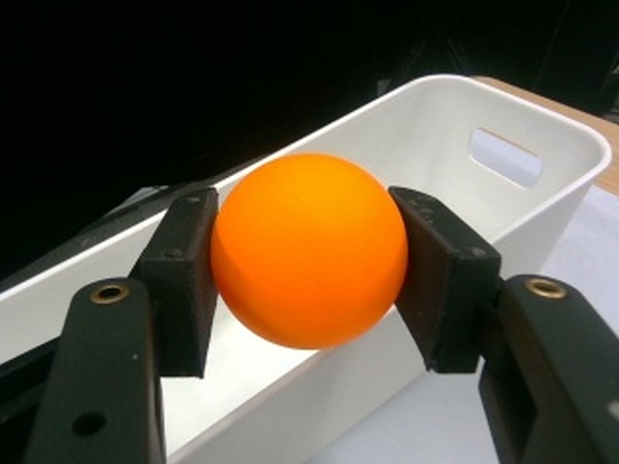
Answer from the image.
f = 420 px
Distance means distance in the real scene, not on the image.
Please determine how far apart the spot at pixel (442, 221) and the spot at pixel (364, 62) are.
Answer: around 131.1 centimeters
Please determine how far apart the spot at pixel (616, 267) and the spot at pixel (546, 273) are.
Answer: around 3.7 centimeters
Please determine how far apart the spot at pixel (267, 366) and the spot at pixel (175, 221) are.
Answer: around 16.4 centimeters
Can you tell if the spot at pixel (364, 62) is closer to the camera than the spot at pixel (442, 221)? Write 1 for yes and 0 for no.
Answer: 0
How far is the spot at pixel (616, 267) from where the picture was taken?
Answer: around 25.2 centimeters
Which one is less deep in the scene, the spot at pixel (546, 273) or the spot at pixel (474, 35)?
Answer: the spot at pixel (546, 273)
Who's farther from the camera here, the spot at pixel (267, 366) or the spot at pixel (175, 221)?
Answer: the spot at pixel (267, 366)
